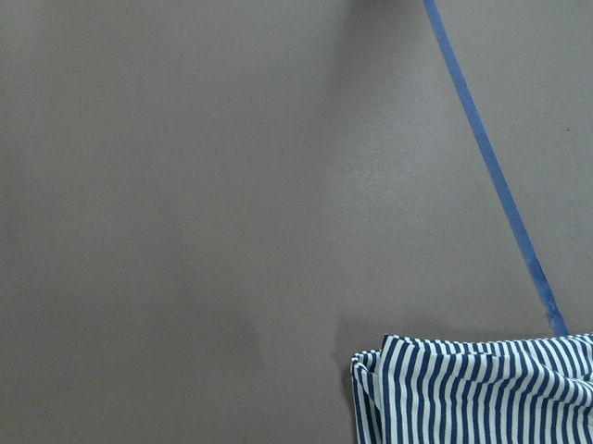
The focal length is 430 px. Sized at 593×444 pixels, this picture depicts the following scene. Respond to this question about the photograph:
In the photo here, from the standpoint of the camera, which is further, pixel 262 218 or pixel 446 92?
pixel 446 92

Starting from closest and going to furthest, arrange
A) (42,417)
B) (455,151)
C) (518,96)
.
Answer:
(42,417) → (455,151) → (518,96)

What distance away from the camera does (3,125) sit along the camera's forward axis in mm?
296

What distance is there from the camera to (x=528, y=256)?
29.6 cm

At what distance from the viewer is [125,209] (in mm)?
284

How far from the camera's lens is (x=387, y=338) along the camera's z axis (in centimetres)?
25.4

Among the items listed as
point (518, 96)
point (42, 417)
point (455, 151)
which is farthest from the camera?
point (518, 96)

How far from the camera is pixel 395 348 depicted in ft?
0.824

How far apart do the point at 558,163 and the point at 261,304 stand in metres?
0.244

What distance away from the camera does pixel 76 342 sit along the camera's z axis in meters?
0.254

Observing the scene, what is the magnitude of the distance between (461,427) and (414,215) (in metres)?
0.134

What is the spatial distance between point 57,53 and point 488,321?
1.179 ft

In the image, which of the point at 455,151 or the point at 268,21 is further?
the point at 268,21

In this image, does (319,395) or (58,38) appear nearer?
(319,395)

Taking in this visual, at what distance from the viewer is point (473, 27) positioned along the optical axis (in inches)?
14.21

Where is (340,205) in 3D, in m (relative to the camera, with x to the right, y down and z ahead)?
(0.030, -0.013, 0.296)

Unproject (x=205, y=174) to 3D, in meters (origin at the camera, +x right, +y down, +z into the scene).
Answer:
(-0.063, -0.035, 0.296)

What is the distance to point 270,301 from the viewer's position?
270mm

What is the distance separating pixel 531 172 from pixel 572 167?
0.034 meters

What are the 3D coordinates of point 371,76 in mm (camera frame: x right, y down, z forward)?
(58, -115, 335)

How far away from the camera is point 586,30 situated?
37.1 centimetres

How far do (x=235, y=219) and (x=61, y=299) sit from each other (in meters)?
0.116

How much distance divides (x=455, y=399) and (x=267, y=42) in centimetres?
28.5
